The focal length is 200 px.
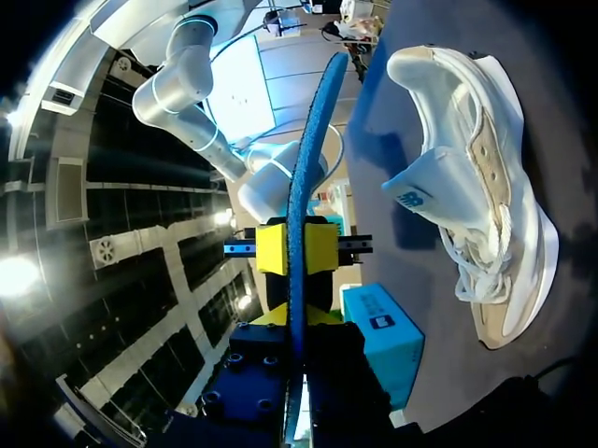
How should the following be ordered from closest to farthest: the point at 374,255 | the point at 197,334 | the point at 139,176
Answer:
the point at 374,255
the point at 139,176
the point at 197,334

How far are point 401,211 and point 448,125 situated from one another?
0.994 ft

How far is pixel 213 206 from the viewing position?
5.682 m

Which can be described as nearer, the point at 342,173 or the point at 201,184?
the point at 342,173

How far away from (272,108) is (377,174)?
5.081 feet

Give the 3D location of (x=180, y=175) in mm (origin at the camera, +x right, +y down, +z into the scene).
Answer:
(-3005, -1365, 4331)

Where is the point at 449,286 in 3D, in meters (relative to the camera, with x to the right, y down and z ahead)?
(0.245, 0.092, 0.238)

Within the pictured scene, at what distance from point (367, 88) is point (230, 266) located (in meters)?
6.302

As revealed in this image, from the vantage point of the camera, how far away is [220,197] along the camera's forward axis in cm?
603.0

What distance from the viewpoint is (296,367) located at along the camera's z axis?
7.1 cm

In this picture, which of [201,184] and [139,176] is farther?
[201,184]

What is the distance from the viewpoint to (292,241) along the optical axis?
7.7 cm

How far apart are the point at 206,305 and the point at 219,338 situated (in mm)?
1136

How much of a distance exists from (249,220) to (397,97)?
7.086ft

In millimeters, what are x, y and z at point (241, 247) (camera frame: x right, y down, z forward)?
(-51, 17, 175)

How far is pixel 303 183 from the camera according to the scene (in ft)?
0.238

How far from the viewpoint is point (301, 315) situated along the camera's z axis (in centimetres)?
7.1

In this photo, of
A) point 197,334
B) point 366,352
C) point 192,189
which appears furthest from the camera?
point 192,189

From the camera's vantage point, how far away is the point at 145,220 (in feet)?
10.818

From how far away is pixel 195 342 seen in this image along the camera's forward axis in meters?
3.919

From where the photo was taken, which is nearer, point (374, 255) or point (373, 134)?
point (373, 134)

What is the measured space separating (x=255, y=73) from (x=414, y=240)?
1.852 metres

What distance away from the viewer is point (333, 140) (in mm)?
1967
